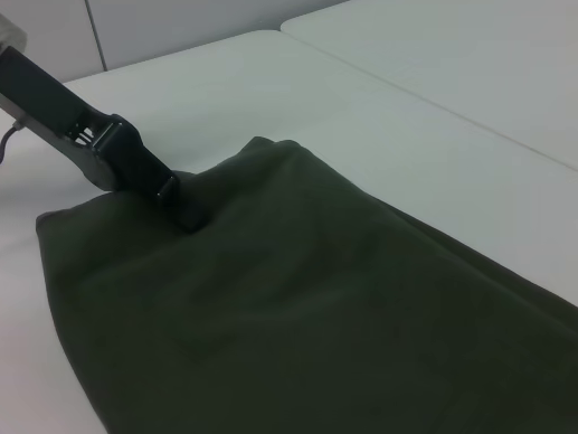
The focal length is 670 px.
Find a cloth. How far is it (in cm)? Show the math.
Location: (318, 311)
Endpoints: (47, 286), (534, 286)
Size in the image = 534 - 47 = 487 px
Physical size ≈ 28.4 cm
Depth = focal length * physical size / size in the image = 670 * 28.4 / 487 = 39.1 cm
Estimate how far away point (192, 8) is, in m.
0.775
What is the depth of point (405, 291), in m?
0.376
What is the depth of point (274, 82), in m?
0.669
